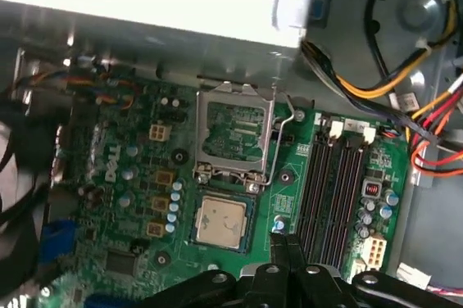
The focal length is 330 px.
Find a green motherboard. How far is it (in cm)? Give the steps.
Location: (157, 224)
Endpoints: (79, 196), (391, 240)
Span in pixels = √((391 − 79)² + (240 − 196)²) = 315 px
Real span ≈ 21.5 cm
Depth = focal length × real span ÷ span in pixels = 330 × 21.5 ÷ 315 = 22.5 cm
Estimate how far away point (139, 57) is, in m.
0.17
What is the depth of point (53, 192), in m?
0.21
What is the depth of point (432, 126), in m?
0.18
